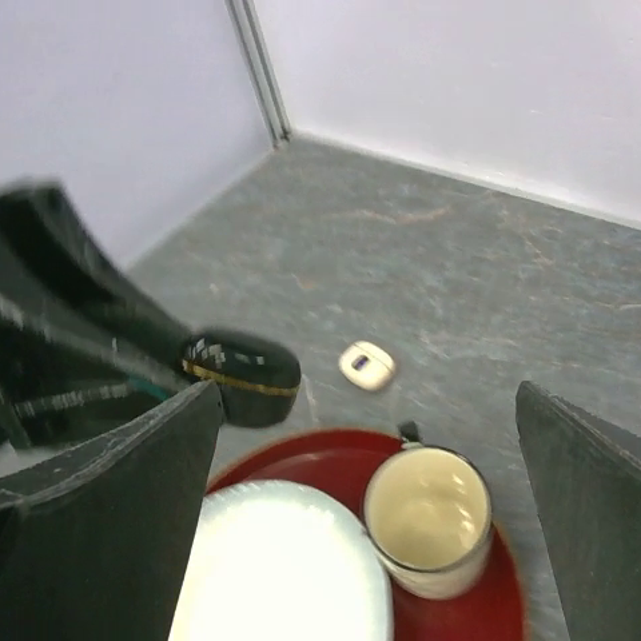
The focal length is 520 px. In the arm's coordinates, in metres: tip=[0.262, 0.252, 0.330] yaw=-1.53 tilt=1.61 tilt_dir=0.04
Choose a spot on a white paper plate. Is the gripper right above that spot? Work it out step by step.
White paper plate: at (283, 568)
Spot straight below the gripper: (434, 639)
Gap right in the picture ≈ -0.112 m
Gap up in the picture ≈ 0.048 m
Picture right, in the arm's axes = (cos(yaw), sin(yaw)) = (cos(-1.53), sin(-1.53)) = (0.041, -0.999)
Picture up, in the arm's axes = (-sin(yaw), cos(yaw)) = (0.999, 0.041)
Move = gap right × picture right + gap up × picture up = -0.112 × (0.041, -0.999) + 0.048 × (0.999, 0.041) = (0.043, 0.114) m
Target = tip + move = (0.262, 0.252) + (0.043, 0.114) = (0.305, 0.366) m
Distance to move = √(0.043² + 0.114²) = 0.122 m
Lined up (within 0.02 m)? 0.122 ≥ 0.02, so no
